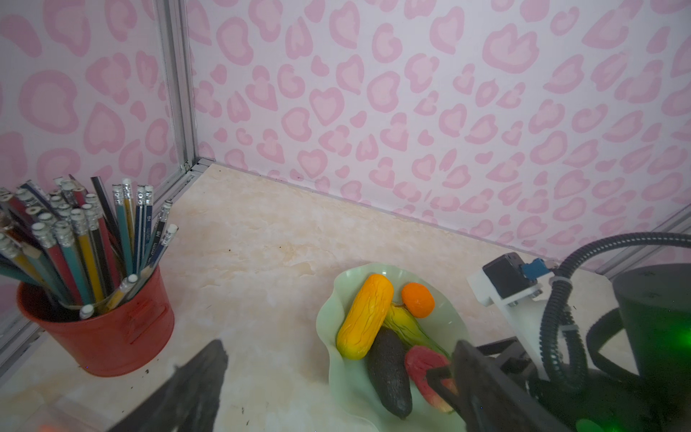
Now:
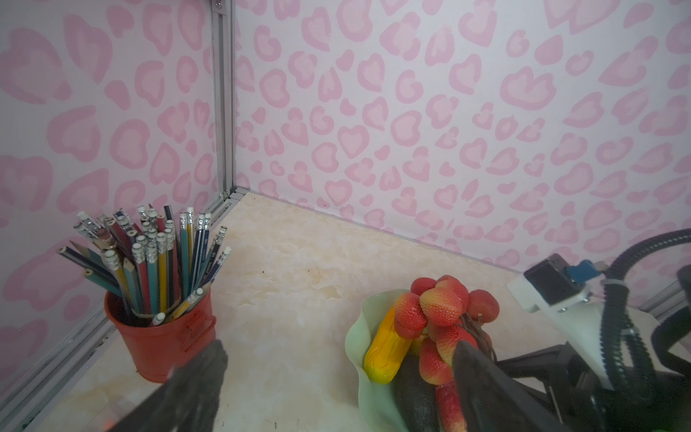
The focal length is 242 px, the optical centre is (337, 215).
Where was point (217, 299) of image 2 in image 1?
[176, 282]
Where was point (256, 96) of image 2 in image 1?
[214, 50]
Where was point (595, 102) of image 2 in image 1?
[575, 66]
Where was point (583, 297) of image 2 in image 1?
moved
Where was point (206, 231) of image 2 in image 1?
[149, 207]
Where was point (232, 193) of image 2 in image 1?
[195, 165]
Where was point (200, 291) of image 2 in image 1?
[133, 278]
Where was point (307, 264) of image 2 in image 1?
[279, 240]
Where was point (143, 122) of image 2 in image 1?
[65, 76]
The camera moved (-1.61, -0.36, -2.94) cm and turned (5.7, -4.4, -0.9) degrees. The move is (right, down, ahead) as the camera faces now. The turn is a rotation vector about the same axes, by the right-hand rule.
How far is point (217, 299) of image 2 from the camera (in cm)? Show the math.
Same point in image 1: (176, 282)
Lens distortion: small
Corrected for the turn = (176, 282) rotated by (-5.7, 4.4, 0.9) degrees = (196, 302)
Parallax in x = 196 − 217 = -21 px
Pixels from centre = 196 − 337 = -141 px
Depth = (focal length × move right − pixels from centre × move ahead) / parallax = (242 × (-1.61) − (-141) × (-2.94)) / (-21) = (-389.62 − 414.54) / (-21) = -804.16 / (-21) = 38.3 cm
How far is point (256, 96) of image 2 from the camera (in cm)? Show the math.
Same point in image 1: (214, 50)
Lens distortion: small, but non-square pixels can throw off triangulation
Depth ≈ 54.7 cm
